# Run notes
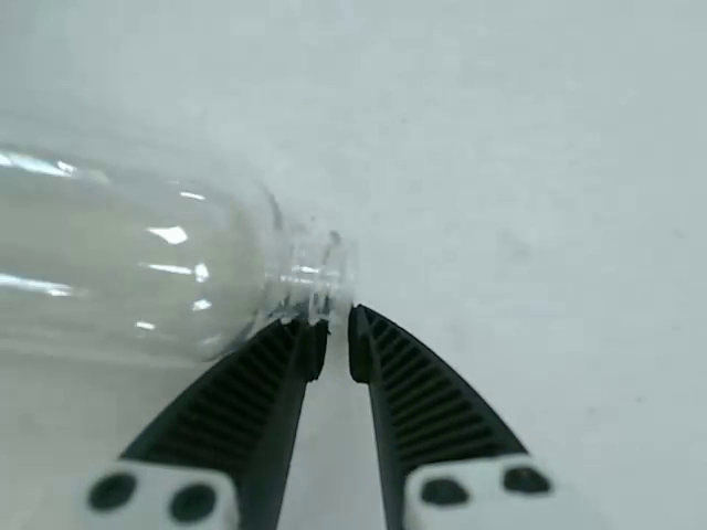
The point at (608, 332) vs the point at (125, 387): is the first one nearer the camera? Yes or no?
no
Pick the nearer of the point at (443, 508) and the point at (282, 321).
the point at (443, 508)
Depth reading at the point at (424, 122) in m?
about 0.136 m
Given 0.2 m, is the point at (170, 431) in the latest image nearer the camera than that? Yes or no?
yes
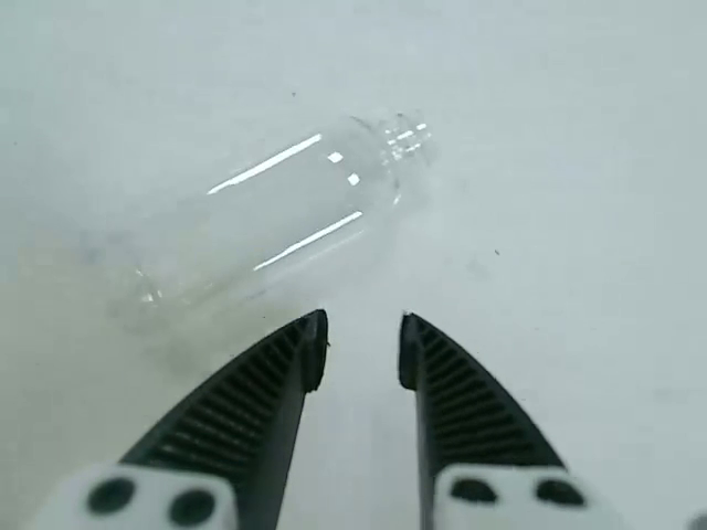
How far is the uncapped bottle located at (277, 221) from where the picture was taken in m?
about 0.184 m
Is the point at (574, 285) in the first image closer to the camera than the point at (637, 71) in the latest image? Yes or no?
yes
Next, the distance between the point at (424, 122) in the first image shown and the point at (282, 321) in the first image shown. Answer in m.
about 0.066 m
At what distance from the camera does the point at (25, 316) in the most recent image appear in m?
about 0.184 m
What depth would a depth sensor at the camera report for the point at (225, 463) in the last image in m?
about 0.082 m
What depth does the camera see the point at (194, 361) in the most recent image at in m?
about 0.186 m
